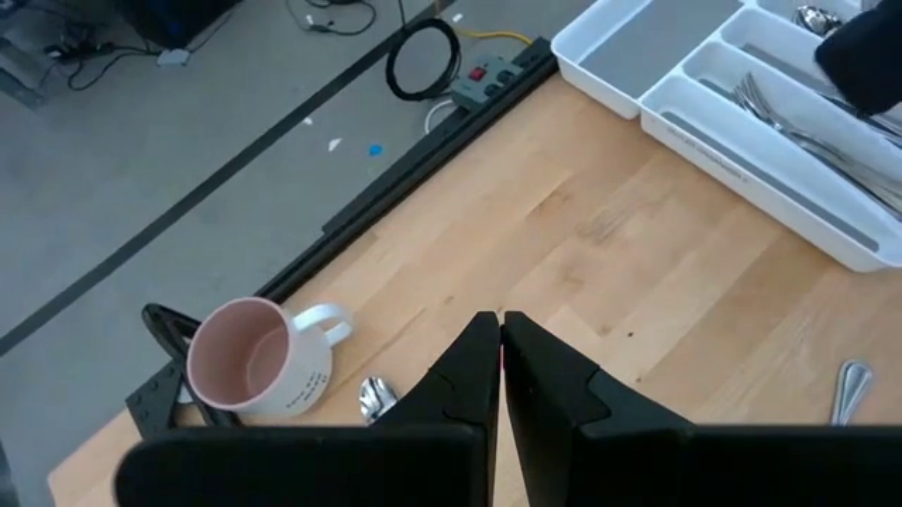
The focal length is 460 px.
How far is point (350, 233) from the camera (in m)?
0.495
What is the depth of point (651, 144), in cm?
48.5
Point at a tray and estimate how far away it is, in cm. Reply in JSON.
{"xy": [658, 55], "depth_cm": 52.2}
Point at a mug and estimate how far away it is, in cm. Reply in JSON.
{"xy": [258, 368], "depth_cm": 45.3}
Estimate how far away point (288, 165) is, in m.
1.668
